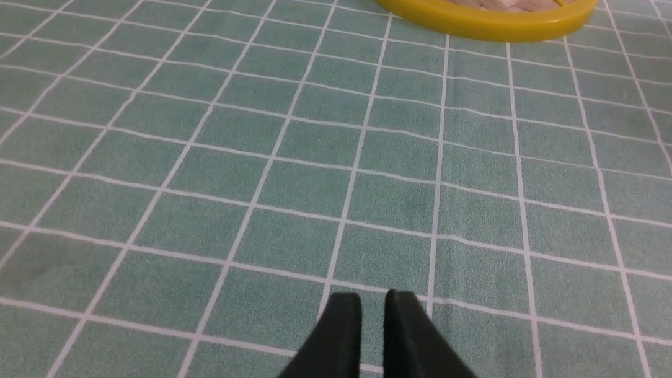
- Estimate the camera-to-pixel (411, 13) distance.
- Maybe 45.4 centimetres.
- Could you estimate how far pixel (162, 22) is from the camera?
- Pixel (162, 22) sits about 42.4 centimetres away.
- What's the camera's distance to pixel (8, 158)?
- 30.4 centimetres or so.
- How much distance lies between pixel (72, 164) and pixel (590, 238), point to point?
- My estimate is 27.9 centimetres.
